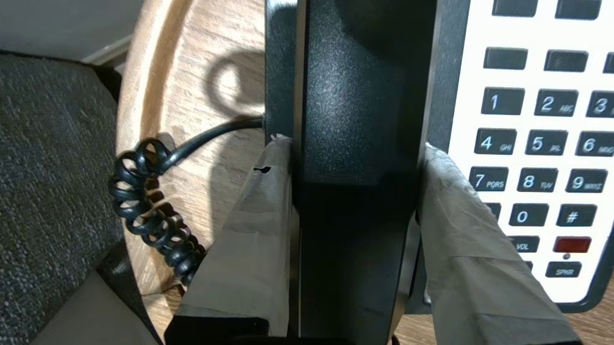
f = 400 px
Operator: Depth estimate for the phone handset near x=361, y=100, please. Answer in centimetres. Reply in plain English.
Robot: The estimated depth of the phone handset near x=361, y=100 from the camera is 8.8 centimetres.
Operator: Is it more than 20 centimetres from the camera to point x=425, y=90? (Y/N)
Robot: N.
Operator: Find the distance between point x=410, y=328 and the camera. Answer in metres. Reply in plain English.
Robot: The z-distance from the camera to point x=410, y=328 is 0.217 metres.
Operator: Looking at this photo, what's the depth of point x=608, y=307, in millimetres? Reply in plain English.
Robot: The camera is separated from point x=608, y=307 by 224 millimetres.
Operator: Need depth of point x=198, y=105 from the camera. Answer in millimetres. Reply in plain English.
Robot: In camera coordinates, point x=198, y=105 has a depth of 186 millimetres.
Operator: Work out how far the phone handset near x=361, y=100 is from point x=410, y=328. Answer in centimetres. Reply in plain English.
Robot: The phone handset near x=361, y=100 and point x=410, y=328 are 17.0 centimetres apart.
